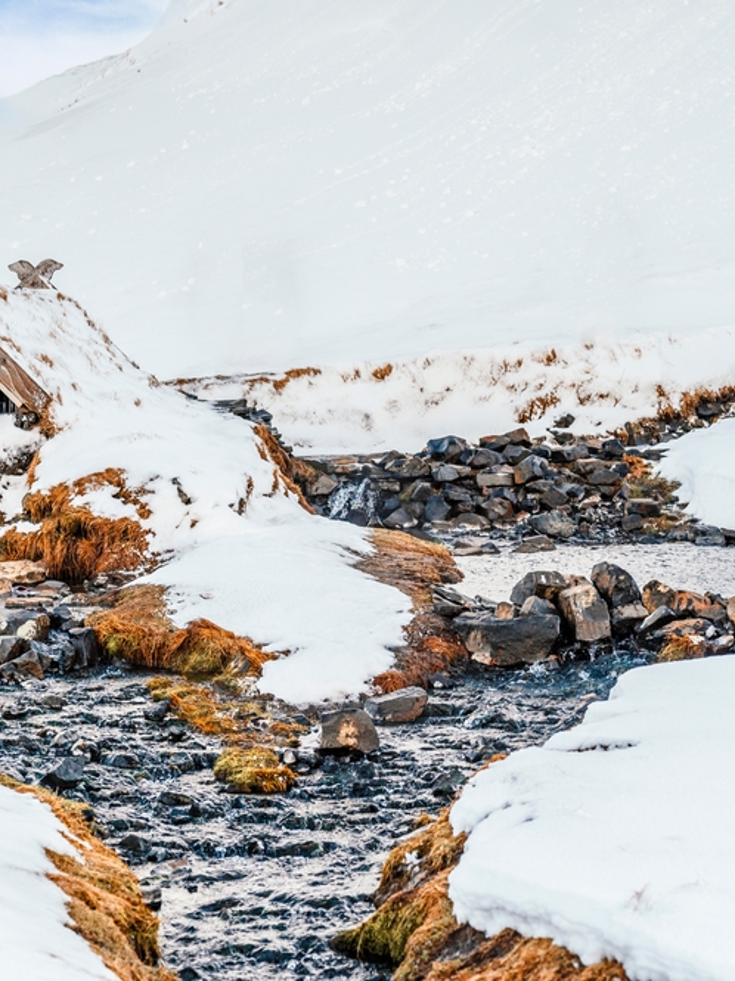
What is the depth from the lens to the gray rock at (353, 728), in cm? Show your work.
Edge pixels: (319, 738), (378, 738)
Physical span parallel to the image plane ≈ 38.3 cm
Span in the image = 378 - 319 = 59 px
Focal length ≈ 1100 px
Distance = focal length × physical span / span in the image = 1100 × 38.3 / 59 = 714.1 cm
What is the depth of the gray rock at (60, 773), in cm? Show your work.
Edge pixels: (49, 788), (81, 758)
Physical span parallel to the image plane ≈ 26.2 cm
Span in the image = √((81 - 49)² + (788 - 758)²) = 44 px
Distance = focal length × physical span / span in the image = 1100 × 26.2 / 44 = 655.0 cm
